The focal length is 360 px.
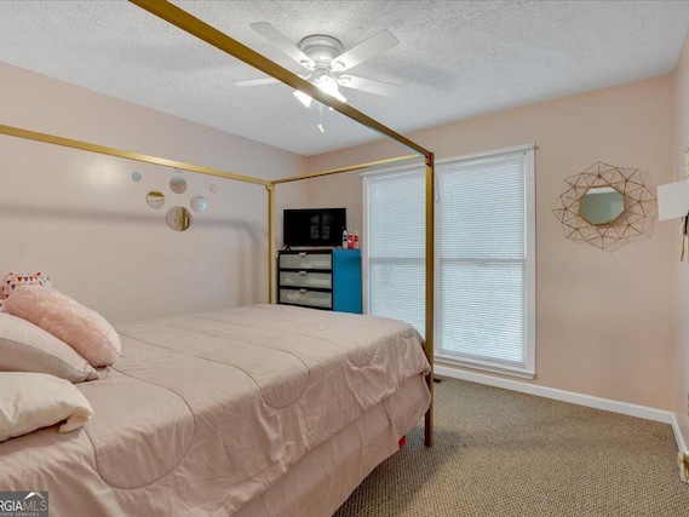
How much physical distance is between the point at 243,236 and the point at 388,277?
1.59 metres

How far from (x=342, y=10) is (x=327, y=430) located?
196 centimetres

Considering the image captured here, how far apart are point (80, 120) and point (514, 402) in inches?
154

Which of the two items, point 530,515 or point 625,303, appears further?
point 625,303

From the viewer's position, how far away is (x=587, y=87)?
259 centimetres

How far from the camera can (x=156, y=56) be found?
7.43 feet

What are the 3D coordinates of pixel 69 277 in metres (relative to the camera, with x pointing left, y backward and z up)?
(1.93, -2.59, -0.14)

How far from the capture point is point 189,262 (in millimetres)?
3307

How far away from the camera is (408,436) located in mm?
2313

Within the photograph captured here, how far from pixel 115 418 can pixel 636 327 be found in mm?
3112

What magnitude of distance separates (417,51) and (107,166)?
241 cm

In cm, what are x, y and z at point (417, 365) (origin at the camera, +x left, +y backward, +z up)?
(-42, -201, -61)

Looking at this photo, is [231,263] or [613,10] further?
[231,263]

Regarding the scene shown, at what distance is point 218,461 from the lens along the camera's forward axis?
102 cm

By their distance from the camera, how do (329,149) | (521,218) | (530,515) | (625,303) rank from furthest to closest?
(329,149)
(521,218)
(625,303)
(530,515)

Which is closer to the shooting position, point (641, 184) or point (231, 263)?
point (641, 184)

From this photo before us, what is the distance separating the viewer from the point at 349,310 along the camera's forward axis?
147 inches

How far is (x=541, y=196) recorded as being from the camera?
288cm

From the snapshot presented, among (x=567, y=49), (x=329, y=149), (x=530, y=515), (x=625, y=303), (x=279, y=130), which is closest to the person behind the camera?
(x=530, y=515)

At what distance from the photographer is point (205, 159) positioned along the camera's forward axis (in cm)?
345

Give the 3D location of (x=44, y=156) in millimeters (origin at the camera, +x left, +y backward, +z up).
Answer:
(2017, -2485, 686)

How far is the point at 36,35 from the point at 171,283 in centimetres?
185

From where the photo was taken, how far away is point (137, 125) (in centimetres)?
297
